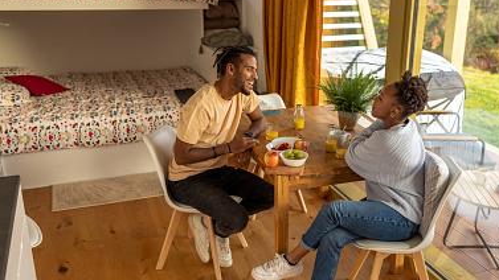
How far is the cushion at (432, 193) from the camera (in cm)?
204.1
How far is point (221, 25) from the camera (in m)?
4.547
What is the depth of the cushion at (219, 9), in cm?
451.6
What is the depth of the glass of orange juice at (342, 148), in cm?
236.7
